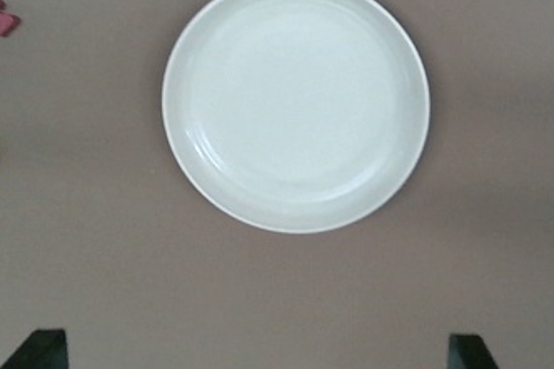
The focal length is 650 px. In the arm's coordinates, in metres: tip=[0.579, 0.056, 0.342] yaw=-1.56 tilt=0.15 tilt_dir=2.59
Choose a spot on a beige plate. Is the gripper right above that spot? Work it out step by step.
Beige plate: pixel (296, 106)
Where the gripper would land: (322, 84)
Offset right in the image ≈ -0.020 m
Offset up in the image ≈ -0.017 m
Image right, in the arm's axes = (cos(yaw), sin(yaw)) = (cos(-1.56), sin(-1.56)) = (0.011, -1.000)
Image up, in the arm's axes = (-sin(yaw), cos(yaw)) = (1.000, 0.011)
Move = offset right · image right + offset up · image up = -0.020 · (0.011, -1.000) + (-0.017) · (1.000, 0.011) = (-0.017, 0.020) m
New position = tip + move = (0.579, 0.056) + (-0.017, 0.020) = (0.562, 0.076) m
Distance to move = √((-0.017)² + 0.020²) = 0.026 m
Lined up (within 0.02 m)? 0.026 ≥ 0.02, so no
